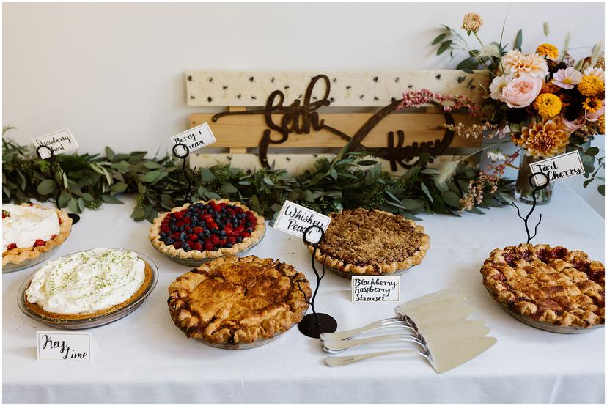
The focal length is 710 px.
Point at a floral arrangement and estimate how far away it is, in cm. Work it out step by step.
Position in the image: (534, 96)
Endpoints: (441, 33), (604, 163)
Apparent size = √((604 - 441)² + (163 - 33)²) = 208 px
True size ≈ 45.2 cm
Distance from the camera = focal length · true size / apparent size = 710 · 45.2 / 208 = 154.3 cm
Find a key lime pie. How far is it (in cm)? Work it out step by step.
Position in the image: (88, 283)
Endpoints: (25, 298), (151, 270)
Apparent size = √((151 - 25)² + (298 - 270)²) = 129 px
True size ≈ 23.2 cm
Distance from the camera = focal length · true size / apparent size = 710 · 23.2 / 129 = 127.7 cm
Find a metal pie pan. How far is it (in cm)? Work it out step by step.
Position in the image: (94, 319)
Endpoints: (27, 316), (153, 289)
Apparent size = √((153 - 27)² + (316 - 289)²) = 129 px
True size ≈ 22.4 cm
Distance from the camera = focal length · true size / apparent size = 710 · 22.4 / 129 = 123.3 cm
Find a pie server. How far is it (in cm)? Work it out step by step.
Position in the image: (433, 353)
Endpoints: (325, 360), (495, 343)
Apparent size = √((495 - 325)² + (360 - 343)²) = 171 px
True size ≈ 28.6 cm
Distance from the camera = focal length · true size / apparent size = 710 · 28.6 / 171 = 118.7 cm
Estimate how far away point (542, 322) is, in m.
1.215
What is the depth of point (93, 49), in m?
1.717
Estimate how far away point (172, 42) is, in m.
1.702
